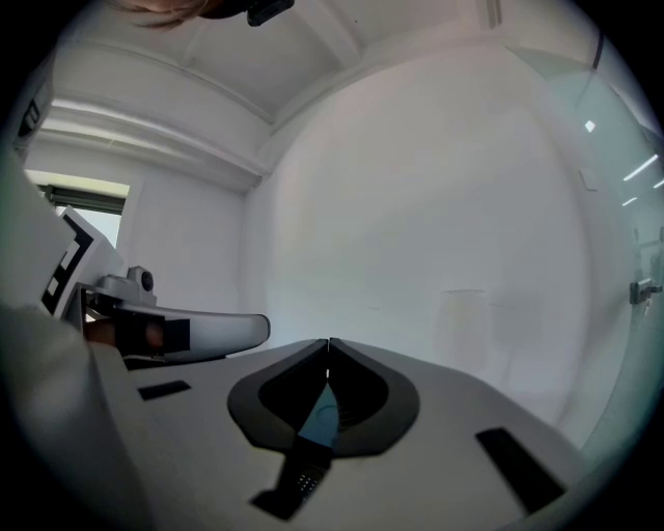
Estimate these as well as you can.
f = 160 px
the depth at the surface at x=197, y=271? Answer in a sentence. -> Along the camera's viewing axis, the surface at x=197, y=271 is 43.1 inches out.
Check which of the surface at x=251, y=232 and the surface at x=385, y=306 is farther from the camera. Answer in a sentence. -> Given the surface at x=251, y=232 and the surface at x=385, y=306, the farther one from the lens is the surface at x=251, y=232.
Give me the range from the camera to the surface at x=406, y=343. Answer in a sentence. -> Measured from the camera, the surface at x=406, y=343 is 21.1 inches away.
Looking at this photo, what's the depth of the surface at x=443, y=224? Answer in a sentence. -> From the viewpoint of this photo, the surface at x=443, y=224 is 19.3 inches away.
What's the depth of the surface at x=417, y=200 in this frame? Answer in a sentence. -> The surface at x=417, y=200 sits 21.4 inches from the camera.
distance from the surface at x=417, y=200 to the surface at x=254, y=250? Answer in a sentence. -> The estimated distance from the surface at x=254, y=250 to the surface at x=417, y=200 is 46.3 inches.
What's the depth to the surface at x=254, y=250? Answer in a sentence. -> Relative to the camera, the surface at x=254, y=250 sits at a depth of 47.2 inches.
